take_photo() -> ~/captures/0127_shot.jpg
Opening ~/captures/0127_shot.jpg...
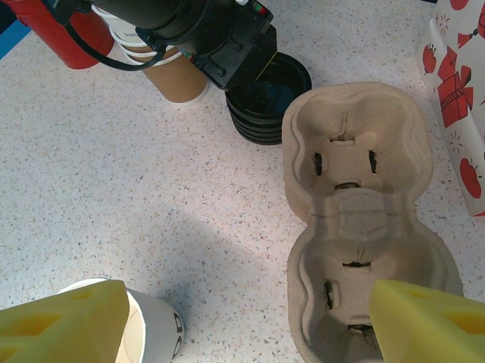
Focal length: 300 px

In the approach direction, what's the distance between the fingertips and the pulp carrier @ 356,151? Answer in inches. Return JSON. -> {"answer_in": 7.0}
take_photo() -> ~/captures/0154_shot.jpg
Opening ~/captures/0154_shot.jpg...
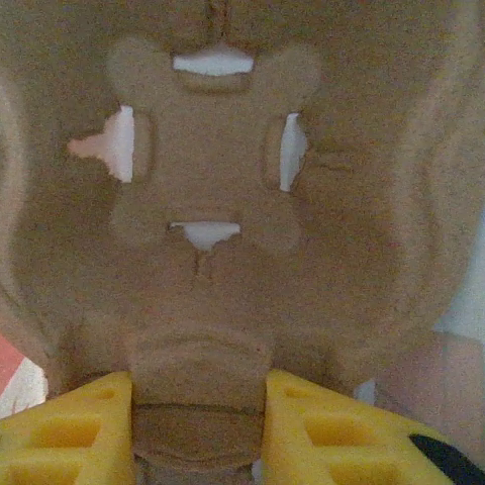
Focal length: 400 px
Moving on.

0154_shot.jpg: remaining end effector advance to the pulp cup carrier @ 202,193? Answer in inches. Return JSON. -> {"answer_in": 1.2}
